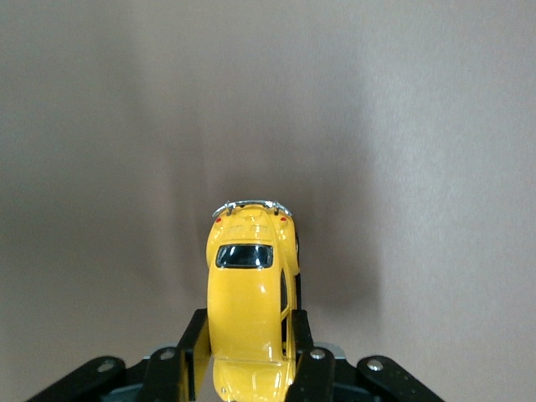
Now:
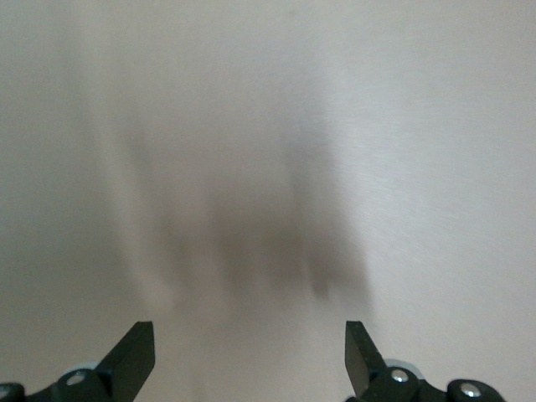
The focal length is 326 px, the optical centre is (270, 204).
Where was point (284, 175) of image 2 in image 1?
[372, 65]
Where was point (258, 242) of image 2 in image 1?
[326, 147]
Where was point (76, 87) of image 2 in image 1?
out of view
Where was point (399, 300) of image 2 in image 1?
[495, 239]
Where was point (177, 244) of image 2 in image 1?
[226, 141]
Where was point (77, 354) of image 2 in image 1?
[95, 259]
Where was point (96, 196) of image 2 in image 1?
[137, 73]
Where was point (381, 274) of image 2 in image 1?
[477, 204]
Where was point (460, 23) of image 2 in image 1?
out of view
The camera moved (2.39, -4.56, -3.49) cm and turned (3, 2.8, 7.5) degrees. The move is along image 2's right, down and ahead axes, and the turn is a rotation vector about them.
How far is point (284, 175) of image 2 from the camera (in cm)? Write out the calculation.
In image 1: (372, 65)
Lens distortion: small
Without the rotation = (372, 65) rotated by (-3, -2.8, -7.5) degrees = (336, 76)
Shift in y = 76 - 175 = -99 px
Pixels from centre = 76 - 204 = -128 px
Depth = (focal length × move down - pixels from centre × move ahead) / shift = (326 × (-4.56) - (-128) × (-3.49)) / (-99) = (-1486.56 - 446.72) / (-99) = -1933.28 / (-99) = 19.5 cm
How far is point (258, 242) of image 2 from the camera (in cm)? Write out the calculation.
In image 1: (326, 147)
Lens distortion: small
Without the rotation = (326, 147) rotated by (-3, -2.8, -7.5) degrees = (303, 159)
Shift in y = 159 - 242 = -83 px
Pixels from centre = 159 - 204 = -45 px
Depth = (focal length × move down - pixels from centre × move ahead) / shift = (326 × (-4.56) - (-45) × (-3.49)) / (-83) = (-1486.56 - 157.05) / (-83) = -1643.61 / (-83) = 19.8 cm
